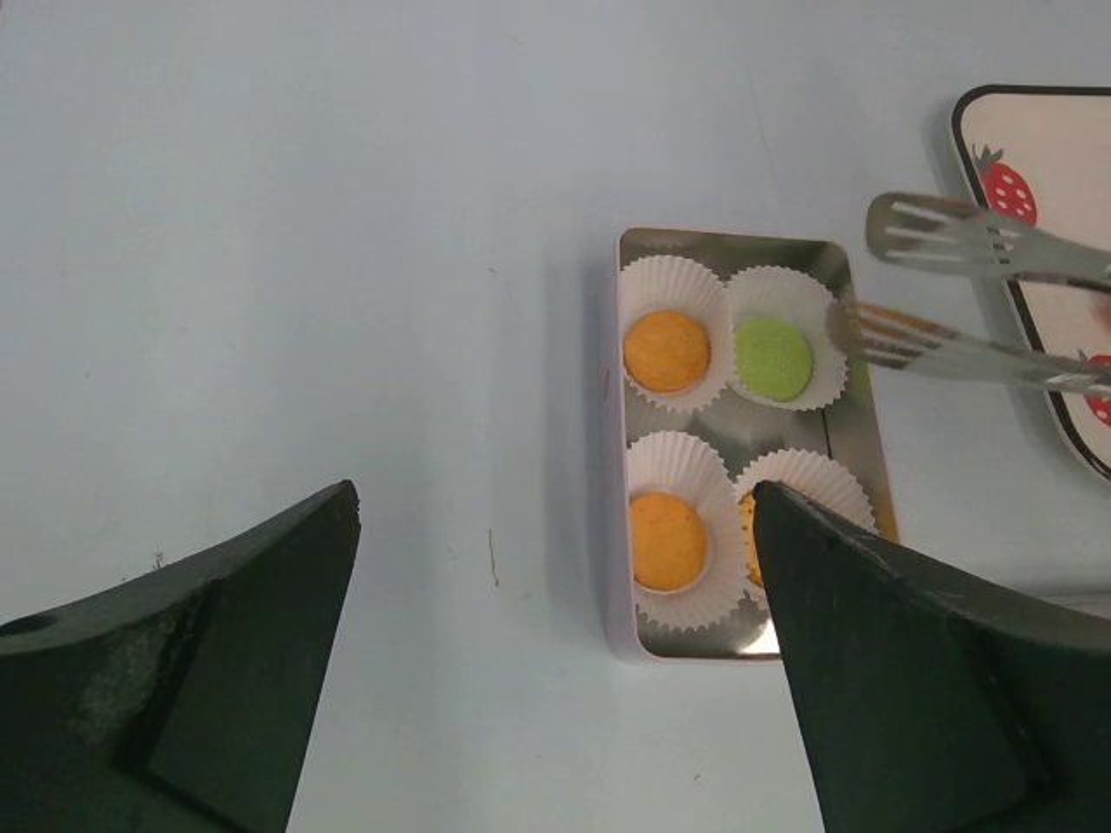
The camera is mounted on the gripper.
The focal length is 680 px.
the green round biscuit at 773,351 width (real): 39 mm
the round orange cookie at 669,533 distance from lens: 303 mm
